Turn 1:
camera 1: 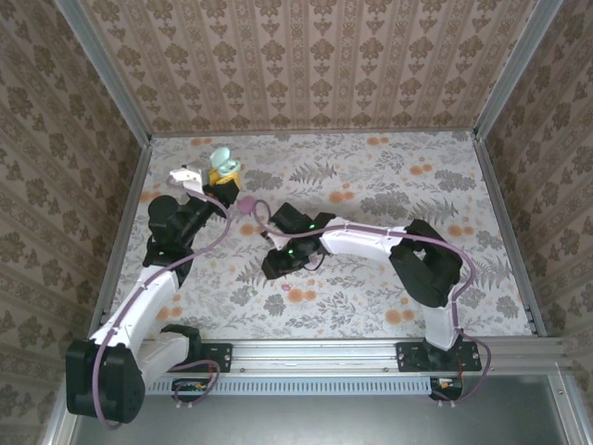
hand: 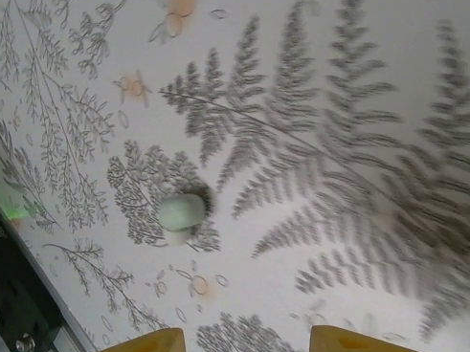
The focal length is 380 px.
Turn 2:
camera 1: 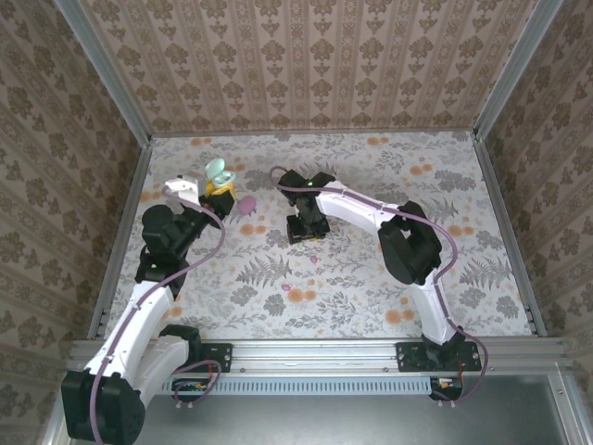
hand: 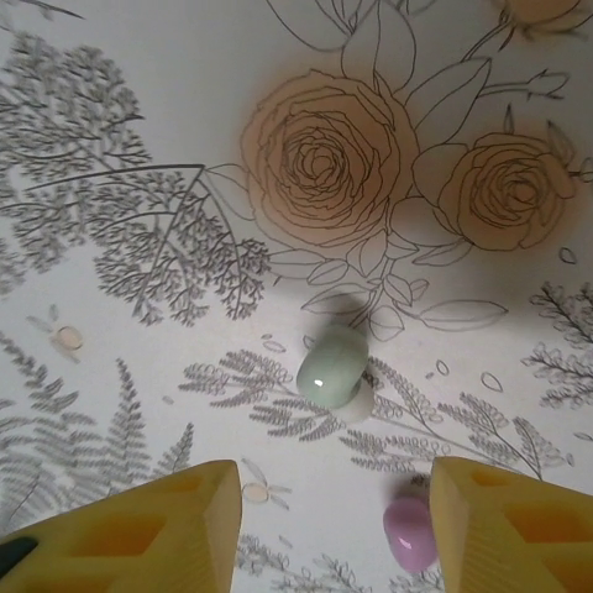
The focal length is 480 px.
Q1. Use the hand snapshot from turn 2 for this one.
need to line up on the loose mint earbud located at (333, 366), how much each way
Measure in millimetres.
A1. 0 mm left; 8 mm up

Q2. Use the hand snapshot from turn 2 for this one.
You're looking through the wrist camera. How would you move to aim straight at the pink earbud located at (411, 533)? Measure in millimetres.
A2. 21 mm right; 43 mm down

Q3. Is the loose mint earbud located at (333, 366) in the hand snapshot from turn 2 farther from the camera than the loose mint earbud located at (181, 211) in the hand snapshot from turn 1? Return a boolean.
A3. false

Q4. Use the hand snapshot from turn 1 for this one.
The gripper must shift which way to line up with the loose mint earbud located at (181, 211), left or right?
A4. left

